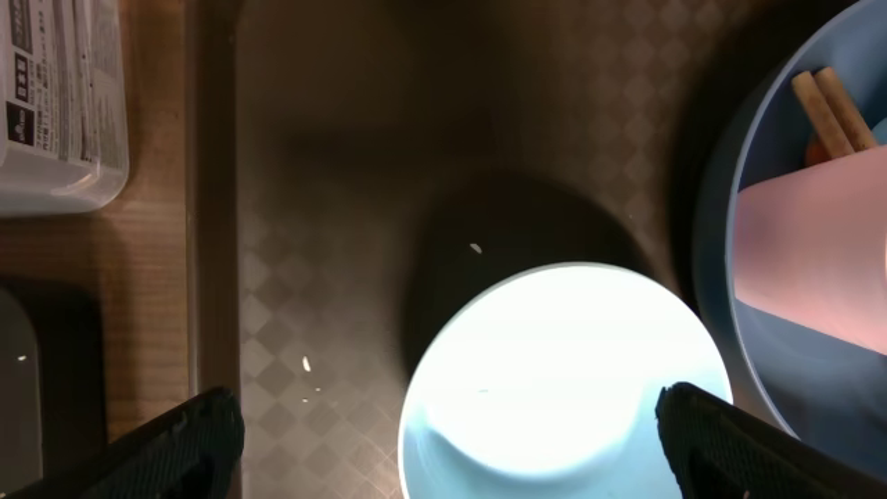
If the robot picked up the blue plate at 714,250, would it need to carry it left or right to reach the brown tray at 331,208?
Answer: left
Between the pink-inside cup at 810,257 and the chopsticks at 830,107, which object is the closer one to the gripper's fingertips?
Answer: pink-inside cup
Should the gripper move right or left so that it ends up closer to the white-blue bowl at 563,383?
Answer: right
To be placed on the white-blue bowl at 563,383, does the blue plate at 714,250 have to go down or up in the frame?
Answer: down
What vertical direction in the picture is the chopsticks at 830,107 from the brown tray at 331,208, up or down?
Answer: up
